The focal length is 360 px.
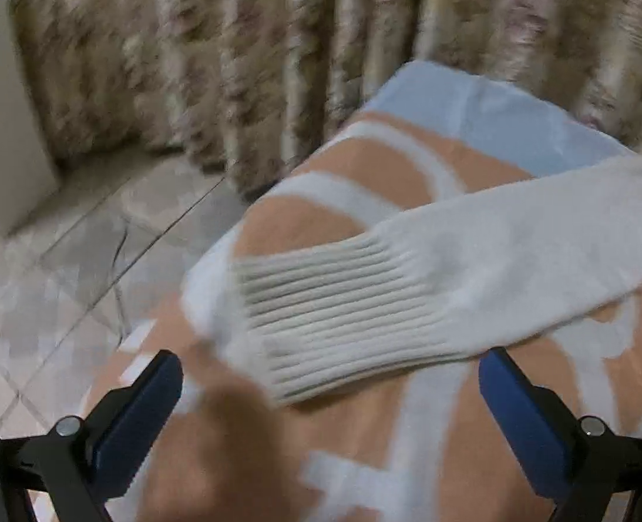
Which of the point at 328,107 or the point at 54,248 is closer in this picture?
the point at 328,107

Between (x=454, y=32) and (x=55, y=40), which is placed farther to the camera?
(x=55, y=40)

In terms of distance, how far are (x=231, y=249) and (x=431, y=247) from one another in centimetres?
11.2

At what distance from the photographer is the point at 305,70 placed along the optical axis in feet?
2.310

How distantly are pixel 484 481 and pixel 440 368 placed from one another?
58 mm

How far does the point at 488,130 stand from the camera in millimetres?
317

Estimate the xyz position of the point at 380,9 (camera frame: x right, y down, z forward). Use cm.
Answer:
(11.0, -47.4, 55.7)

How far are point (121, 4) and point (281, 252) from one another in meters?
1.134

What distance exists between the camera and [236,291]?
0.168 m

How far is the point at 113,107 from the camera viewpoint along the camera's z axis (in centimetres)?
110.1

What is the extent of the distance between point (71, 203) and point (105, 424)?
1.362 m

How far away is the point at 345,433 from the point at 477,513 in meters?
0.068

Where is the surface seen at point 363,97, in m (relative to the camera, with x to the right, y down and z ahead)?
(0.090, -0.349, 0.718)

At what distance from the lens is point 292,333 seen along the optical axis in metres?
0.159

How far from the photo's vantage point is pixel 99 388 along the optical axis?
13.8 centimetres

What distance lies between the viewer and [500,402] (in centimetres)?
9.4

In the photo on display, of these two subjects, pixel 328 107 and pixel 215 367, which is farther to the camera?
pixel 328 107

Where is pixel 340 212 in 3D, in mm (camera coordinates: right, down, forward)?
(11, -28, 210)

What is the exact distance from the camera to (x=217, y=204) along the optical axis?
1.140 m

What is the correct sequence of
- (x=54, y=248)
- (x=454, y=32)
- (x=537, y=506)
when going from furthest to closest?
(x=54, y=248) → (x=454, y=32) → (x=537, y=506)

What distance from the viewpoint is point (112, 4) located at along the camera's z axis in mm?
813

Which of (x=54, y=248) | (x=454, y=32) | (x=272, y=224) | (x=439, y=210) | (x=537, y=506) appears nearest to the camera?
(x=537, y=506)

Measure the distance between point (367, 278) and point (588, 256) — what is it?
0.579 ft
